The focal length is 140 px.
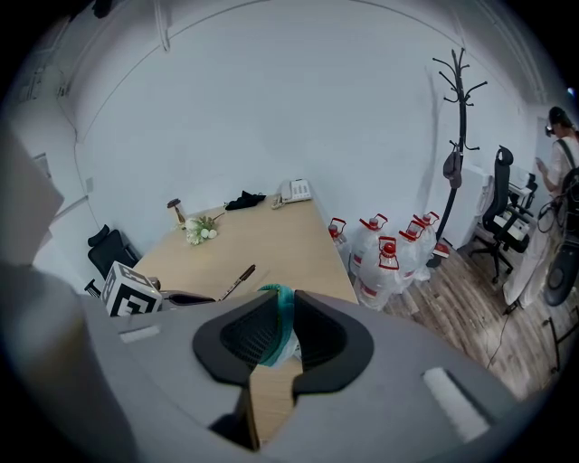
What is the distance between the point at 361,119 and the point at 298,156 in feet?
1.511

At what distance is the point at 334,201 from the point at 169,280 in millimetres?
991

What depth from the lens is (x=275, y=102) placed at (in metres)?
0.615

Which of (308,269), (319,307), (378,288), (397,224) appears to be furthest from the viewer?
(397,224)

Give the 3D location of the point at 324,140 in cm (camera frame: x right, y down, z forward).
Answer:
(20.7, -51.5, 72.7)

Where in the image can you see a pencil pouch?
(286, 313)

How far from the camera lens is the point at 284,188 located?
750 mm

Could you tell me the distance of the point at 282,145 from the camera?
0.743m

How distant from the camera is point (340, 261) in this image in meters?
0.345

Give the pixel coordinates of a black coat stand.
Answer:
(462,118)

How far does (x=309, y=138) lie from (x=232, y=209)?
63.9 cm

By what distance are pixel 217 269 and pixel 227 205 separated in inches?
21.55

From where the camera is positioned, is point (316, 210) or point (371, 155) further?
point (371, 155)

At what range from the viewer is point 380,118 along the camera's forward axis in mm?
635

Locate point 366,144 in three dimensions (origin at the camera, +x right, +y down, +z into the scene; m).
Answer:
(0.490, -0.525, 0.726)

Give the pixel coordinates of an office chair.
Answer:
(501, 213)

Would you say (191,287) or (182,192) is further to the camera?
(182,192)

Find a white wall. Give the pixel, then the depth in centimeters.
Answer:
(271, 108), 63.1 centimeters

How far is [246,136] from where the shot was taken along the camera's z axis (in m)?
0.709

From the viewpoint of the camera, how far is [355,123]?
0.666 m

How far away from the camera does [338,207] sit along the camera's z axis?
943mm
